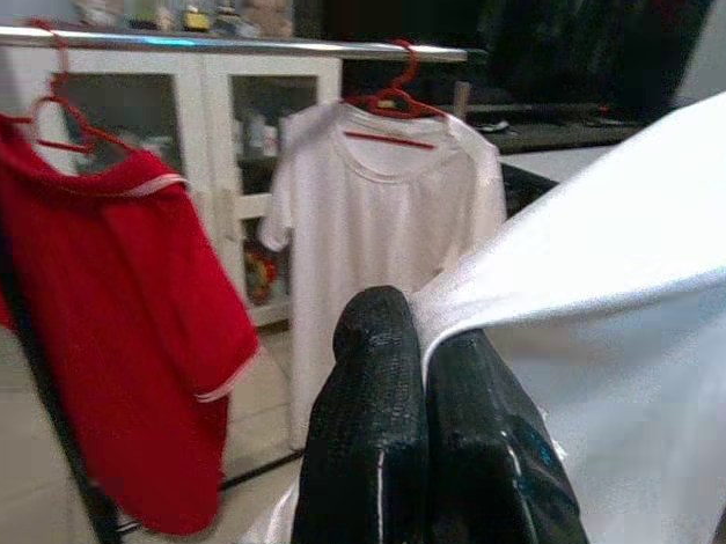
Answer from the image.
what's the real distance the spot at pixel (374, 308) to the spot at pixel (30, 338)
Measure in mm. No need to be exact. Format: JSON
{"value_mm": 709}

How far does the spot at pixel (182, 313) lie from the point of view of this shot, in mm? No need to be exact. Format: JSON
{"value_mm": 537}

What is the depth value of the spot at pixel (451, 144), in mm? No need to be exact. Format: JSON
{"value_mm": 754}

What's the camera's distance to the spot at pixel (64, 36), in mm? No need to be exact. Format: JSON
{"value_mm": 502}

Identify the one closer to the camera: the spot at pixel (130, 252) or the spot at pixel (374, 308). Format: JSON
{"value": "spot at pixel (374, 308)"}

